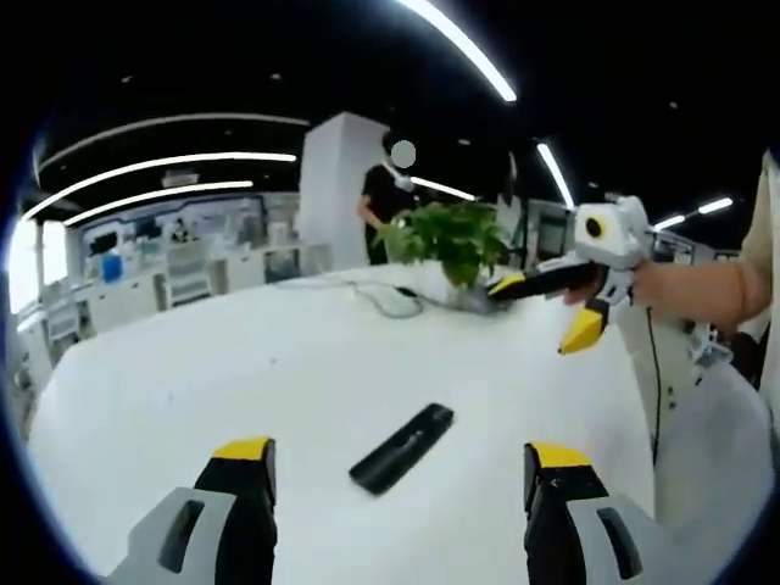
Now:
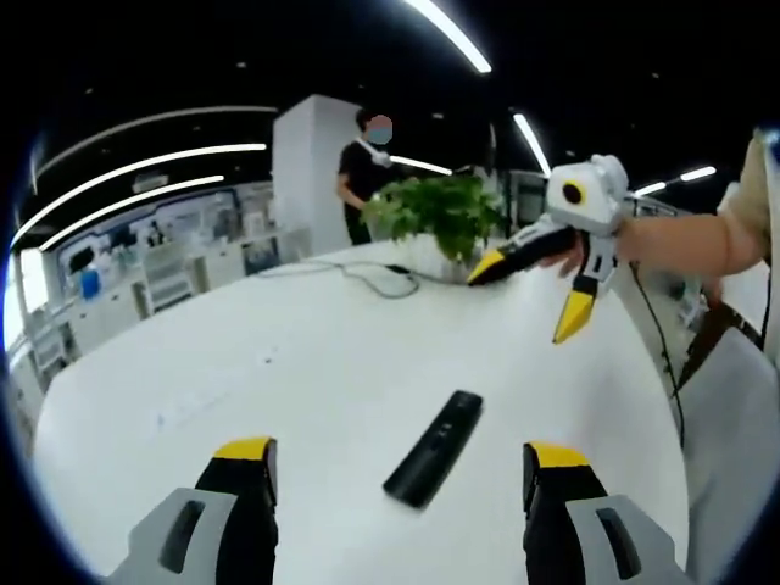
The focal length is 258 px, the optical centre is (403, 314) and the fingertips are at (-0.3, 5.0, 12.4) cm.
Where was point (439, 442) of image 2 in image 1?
[406, 444]
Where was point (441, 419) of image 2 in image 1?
[413, 426]
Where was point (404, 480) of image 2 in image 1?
[369, 471]
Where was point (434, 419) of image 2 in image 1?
[405, 425]
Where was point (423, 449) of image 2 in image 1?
[391, 447]
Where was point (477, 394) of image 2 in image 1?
[450, 408]
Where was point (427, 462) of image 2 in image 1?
[394, 459]
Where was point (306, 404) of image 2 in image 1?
[299, 402]
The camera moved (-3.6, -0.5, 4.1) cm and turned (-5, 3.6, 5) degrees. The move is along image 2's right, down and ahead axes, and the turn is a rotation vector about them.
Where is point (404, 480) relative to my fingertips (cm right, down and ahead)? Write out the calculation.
Same point in image 1: (369, 471)
Lens distortion: too large to triangulate
Depth by eye ≈ 18.4 cm
Right of the camera ≈ 0.0 cm
Down from the camera ≈ 13.9 cm
From the fingertips = (right, down, depth) − fingertips = (0.0, 13.9, 18.4) − (-0.3, 5.0, 12.4) = (0.3, 8.9, 6.0) cm
Between the fingers? no
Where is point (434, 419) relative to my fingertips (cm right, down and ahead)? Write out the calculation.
Same point in image 1: (405, 425)
Lens distortion: small
Without the rotation = (405, 425) rotated by (5, -3.6, -5) degrees = (397, 399)
Disparity in x = 397 − 434 = -37 px
Pixels from centre = 397 − 403 = -6 px
Depth = (focal length × move right − pixels from centre × move ahead) / disparity = (258 × (-3.6) − (-6) × 4.1) / (-37) = (-928.8 − (-24.6)) / (-37) = -904.2 / (-37) = 24.4 cm
Right of the camera ≈ 3.1 cm
Down from the camera ≈ 10.6 cm
From the fingertips = (right, down, depth) − fingertips = (3.1, 10.6, 24.4) − (-0.3, 5.0, 12.4) = (3.4, 5.6, 12.0) cm
Between the fingers? no
